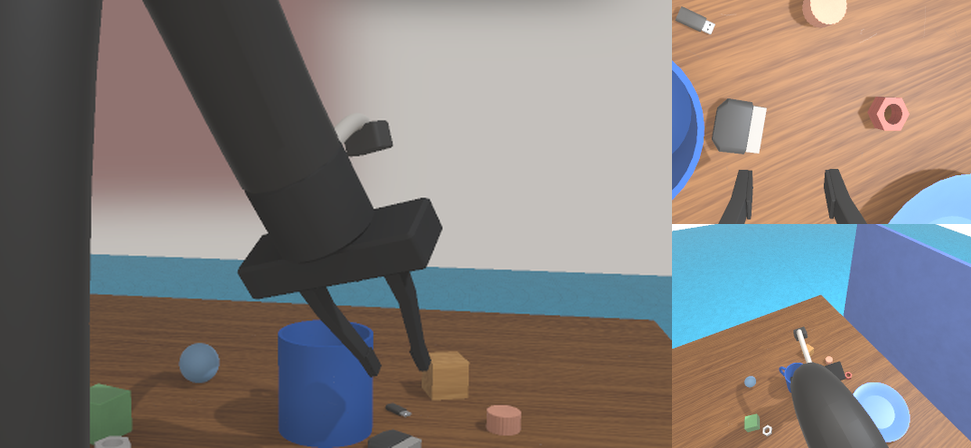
Q: how far away is the cap near [825, 6] from the camera in this shot
No need to be exact.
A: The depth is 0.24 m.
Q: Between the nut near [895, 115] and the plug near [738, 127], which is nearer the lens?
A: The plug, it seems.
Q: how far away is the point at [727, 98] from the camera in this shot
No need to be exact.
A: 0.22 m or so.
Q: distance camera the point at [759, 211]
No need to be exact.
A: The depth is 0.25 m.
Q: Along the viewing direction, how far away is the point at [945, 108]? No need to be exact.
A: Depth: 0.31 m.
Q: how far away is the cap near [825, 6] from the nut near [895, 115]
No need to be exact.
A: Best guess: 0.11 m.
Q: How far does the camera sit from the point at [807, 187]? No need to be exact.
A: It's 0.26 m away.
Q: what is distance between the plug near [738, 127] and the point at [945, 108]
No need to be exact.
A: Just about 0.18 m.
